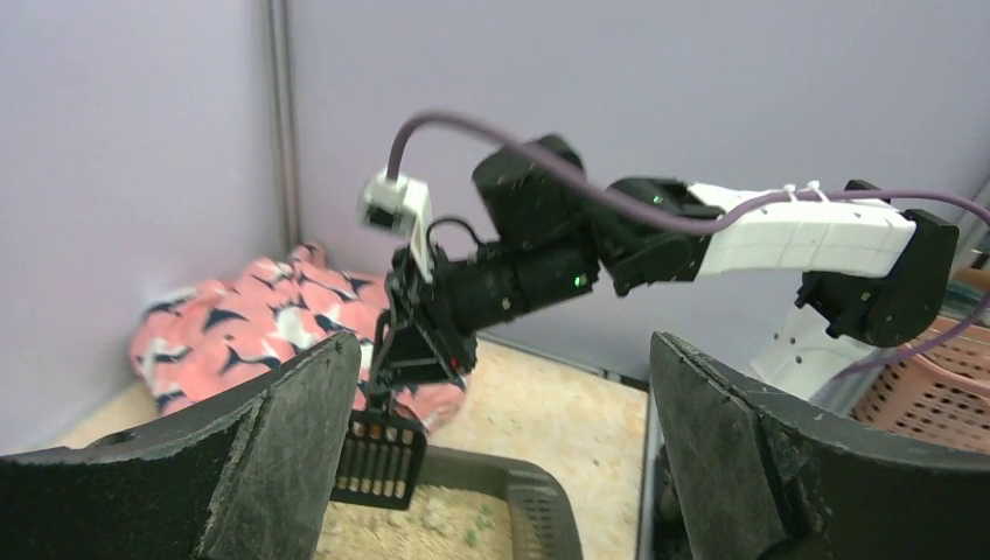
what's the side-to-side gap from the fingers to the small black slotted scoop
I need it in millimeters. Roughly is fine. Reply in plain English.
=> Should be 115 millimetres left.
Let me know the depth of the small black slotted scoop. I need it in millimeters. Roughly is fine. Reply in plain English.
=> 482 millimetres.
